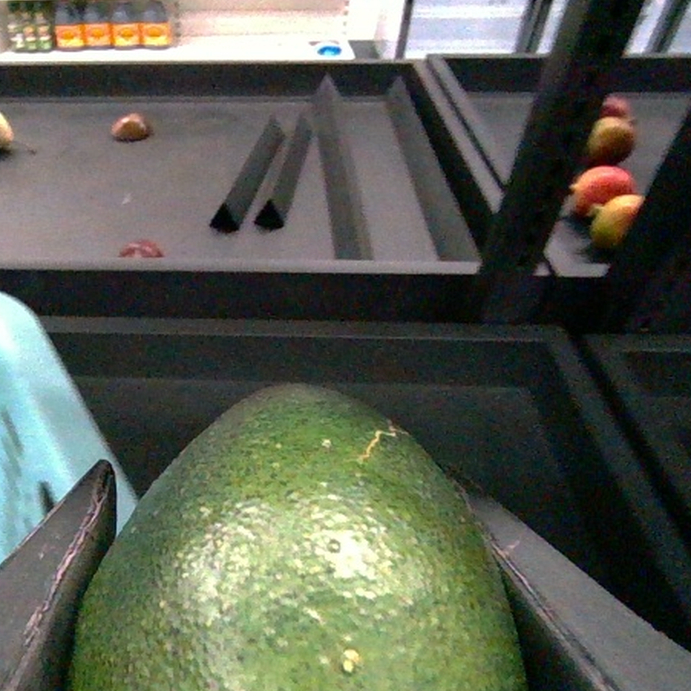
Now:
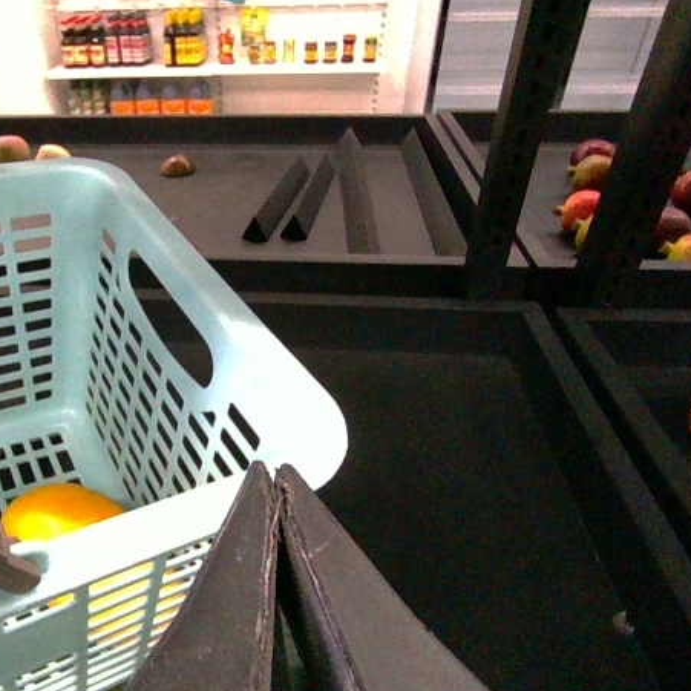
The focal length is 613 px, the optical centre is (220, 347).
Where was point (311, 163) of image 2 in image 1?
[285, 122]
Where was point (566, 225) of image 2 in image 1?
[580, 210]
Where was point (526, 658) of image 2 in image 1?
out of view
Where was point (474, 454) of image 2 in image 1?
hidden
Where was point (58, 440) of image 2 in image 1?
out of view
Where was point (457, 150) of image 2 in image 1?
[451, 108]
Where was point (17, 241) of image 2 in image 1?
out of view
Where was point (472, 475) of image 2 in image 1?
hidden
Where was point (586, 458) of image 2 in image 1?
[637, 556]
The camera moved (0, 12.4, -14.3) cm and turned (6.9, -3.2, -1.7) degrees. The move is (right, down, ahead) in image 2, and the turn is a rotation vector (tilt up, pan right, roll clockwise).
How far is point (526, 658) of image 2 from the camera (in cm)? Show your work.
Match in image 1: out of view, so can't triangulate
Estimated depth ≈ 46.6 cm
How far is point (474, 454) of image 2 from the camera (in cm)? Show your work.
Match in image 1: hidden, so can't triangulate
Estimated depth ≈ 64.8 cm
